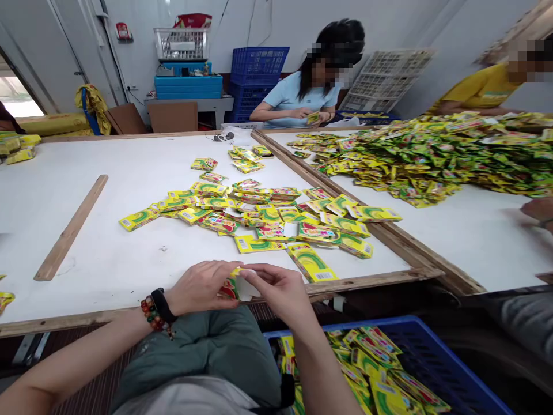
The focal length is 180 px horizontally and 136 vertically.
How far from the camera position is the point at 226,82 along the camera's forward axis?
85.24 inches

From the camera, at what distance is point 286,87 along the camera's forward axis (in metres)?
1.147

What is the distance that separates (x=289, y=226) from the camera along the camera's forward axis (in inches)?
20.82

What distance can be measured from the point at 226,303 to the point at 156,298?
0.375ft

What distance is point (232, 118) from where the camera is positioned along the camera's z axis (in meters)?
2.417

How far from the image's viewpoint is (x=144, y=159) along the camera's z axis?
26.26 inches

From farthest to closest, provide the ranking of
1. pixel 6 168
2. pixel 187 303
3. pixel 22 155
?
pixel 22 155 → pixel 6 168 → pixel 187 303

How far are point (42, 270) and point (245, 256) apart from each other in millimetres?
470

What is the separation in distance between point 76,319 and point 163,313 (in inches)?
7.00

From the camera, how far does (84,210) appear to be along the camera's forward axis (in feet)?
1.212

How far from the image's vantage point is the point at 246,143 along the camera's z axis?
1.046 metres

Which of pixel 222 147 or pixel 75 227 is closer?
pixel 75 227

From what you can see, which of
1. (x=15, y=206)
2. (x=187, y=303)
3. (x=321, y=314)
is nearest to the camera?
(x=187, y=303)

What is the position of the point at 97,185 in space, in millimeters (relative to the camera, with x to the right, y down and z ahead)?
(-614, -110, 463)

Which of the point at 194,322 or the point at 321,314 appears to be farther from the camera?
the point at 321,314

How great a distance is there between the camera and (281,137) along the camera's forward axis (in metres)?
1.737

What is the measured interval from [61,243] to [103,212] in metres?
0.162

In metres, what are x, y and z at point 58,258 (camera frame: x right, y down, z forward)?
(-0.476, 0.160, 0.256)

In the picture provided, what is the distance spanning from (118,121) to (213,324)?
8.206ft

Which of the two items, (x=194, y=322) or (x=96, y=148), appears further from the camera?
(x=96, y=148)

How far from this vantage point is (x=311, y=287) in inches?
16.71

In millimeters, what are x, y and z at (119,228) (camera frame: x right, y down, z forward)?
(-413, 81, 379)

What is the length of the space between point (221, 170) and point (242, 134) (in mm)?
540
